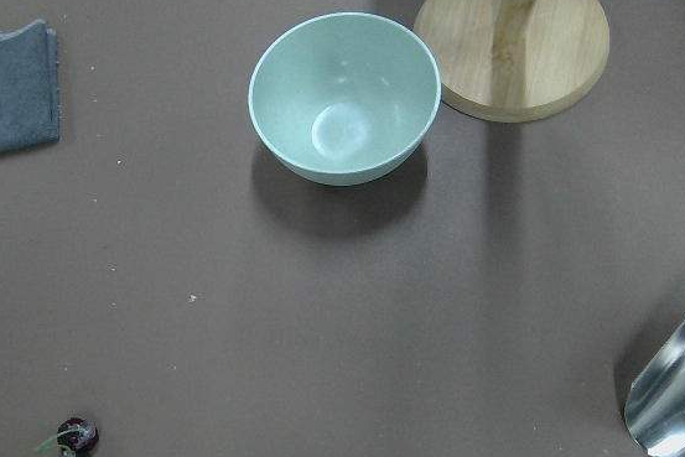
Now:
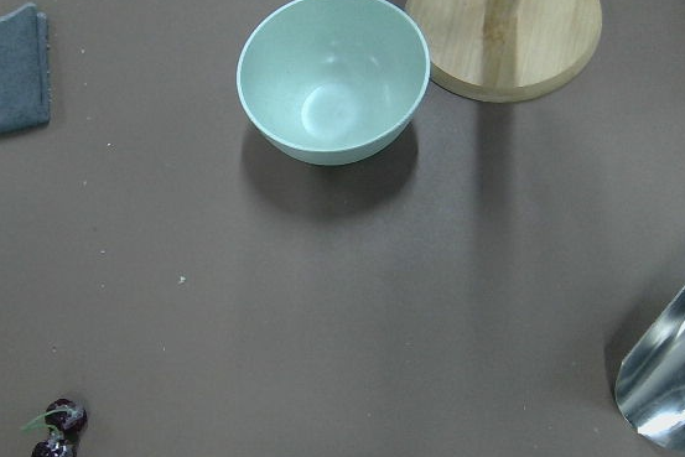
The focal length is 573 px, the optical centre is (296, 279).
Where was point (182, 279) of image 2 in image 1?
[193, 297]
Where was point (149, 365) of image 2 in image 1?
[160, 384]
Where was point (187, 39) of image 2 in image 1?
[197, 56]
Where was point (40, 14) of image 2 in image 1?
[49, 30]
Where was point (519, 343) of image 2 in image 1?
[529, 364]
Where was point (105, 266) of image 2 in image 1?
[116, 285]
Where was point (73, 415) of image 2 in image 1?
[85, 435]
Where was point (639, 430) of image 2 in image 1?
[649, 452]
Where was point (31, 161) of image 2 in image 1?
[41, 178]
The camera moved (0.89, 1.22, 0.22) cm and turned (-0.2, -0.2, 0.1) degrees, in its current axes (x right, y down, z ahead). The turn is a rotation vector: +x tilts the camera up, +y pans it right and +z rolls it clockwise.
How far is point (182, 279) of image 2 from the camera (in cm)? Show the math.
In image 1: (193, 297)
Lens distortion: small
With the camera's turn undone = (193, 297) rotated by (0.2, 0.2, -0.1) degrees = (195, 295)
Parallax in y = 295 - 279 = 16 px
Pixels from centre = 295 - 279 = 16 px
Depth = (focal length * move down - pixels from centre * move ahead) / parallax = (573 * 1.22 - 16 * 0.22) / 16 = (699.06 - 3.52) / 16 = 695.54 / 16 = 43.5 cm
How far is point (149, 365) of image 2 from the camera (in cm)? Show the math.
In image 1: (160, 384)
Lens distortion: small
With the camera's turn undone = (160, 384) rotated by (0.2, 0.2, -0.1) degrees = (162, 382)
Parallax in y = 382 - 365 = 17 px
Pixels from centre = 382 - 279 = 103 px
Depth = (focal length * move down - pixels from centre * move ahead) / parallax = (573 * 1.22 - 103 * 0.22) / 17 = (699.06 - 22.66) / 17 = 676.4 / 17 = 39.8 cm
